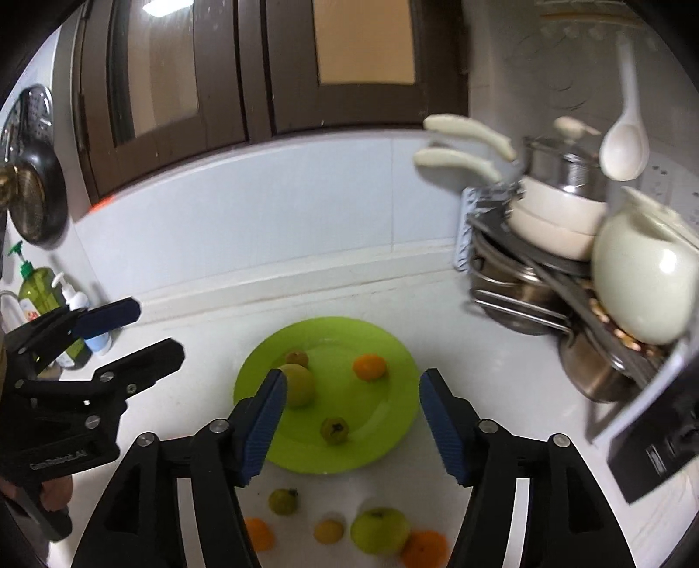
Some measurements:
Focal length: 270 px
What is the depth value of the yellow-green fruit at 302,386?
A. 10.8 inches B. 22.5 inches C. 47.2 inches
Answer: A
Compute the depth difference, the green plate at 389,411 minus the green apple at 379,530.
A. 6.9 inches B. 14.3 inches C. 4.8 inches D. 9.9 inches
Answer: C
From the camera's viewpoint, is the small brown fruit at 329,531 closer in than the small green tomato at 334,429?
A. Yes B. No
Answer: A
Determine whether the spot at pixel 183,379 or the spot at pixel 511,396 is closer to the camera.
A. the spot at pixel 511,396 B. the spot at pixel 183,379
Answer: A
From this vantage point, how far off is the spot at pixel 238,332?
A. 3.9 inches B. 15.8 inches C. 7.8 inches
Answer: B
